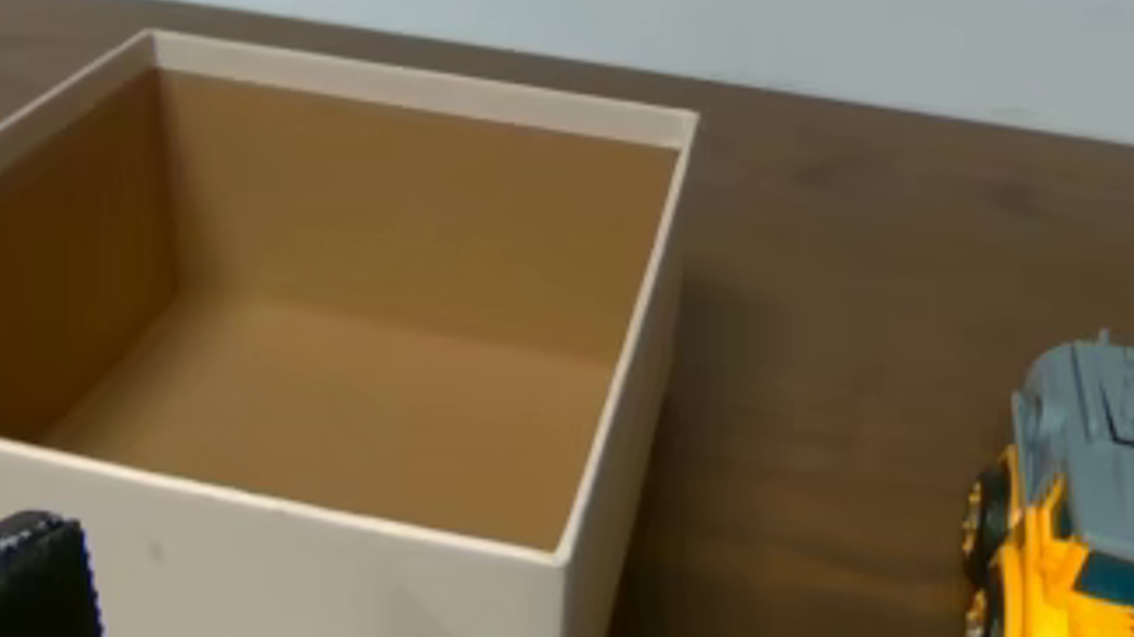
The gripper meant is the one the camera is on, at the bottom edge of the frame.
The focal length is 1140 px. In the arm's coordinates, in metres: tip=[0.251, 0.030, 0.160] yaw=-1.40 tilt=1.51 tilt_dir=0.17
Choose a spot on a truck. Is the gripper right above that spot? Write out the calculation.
Truck: pixel (1100, 523)
Where the gripper would land: below the picture
Gap right in the picture ~ 0.114 m
Gap up in the picture ~ 0.129 m
Picture right, in the arm's axes = (cos(yaw), sin(yaw)) = (cos(-1.40), sin(-1.40)) = (0.170, -0.985)
Picture up, in the arm's axes = (-sin(yaw), cos(yaw)) = (0.985, 0.170)
Move = gap right * picture right + gap up * picture up = 0.114 * (0.170, -0.985) + 0.129 * (0.985, 0.170) = (0.146, -0.090) m
New position = tip + move = (0.251, 0.030) + (0.146, -0.090) = (0.397, -0.060) m
Length of the move = sqrt(0.146**2 + (-0.090)**2) = 0.172 m
Lined up (within 0.02 m)? 0.172 >= 0.02, so no
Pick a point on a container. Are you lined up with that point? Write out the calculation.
Container: pixel (141, 596)
Where the gripper would land: below the picture
Gap right in the picture ~ -0.087 m
Gap up in the picture ~ 0.084 m
Picture right, in the arm's axes = (cos(yaw), sin(yaw)) = (cos(-1.40), sin(-1.40)) = (0.170, -0.985)
Picture up, in the arm's axes = (-sin(yaw), cos(yaw)) = (0.985, 0.170)
Move = gap right * picture right + gap up * picture up = -0.087 * (0.170, -0.985) + 0.084 * (0.985, 0.170) = (0.068, 0.100) m
New position = tip + move = (0.251, 0.030) + (0.068, 0.100) = (0.319, 0.130) m
Length of the move = sqrt(0.068**2 + 0.100**2) = 0.121 m
Lined up (within 0.02 m)? 0.121 >= 0.02, so no
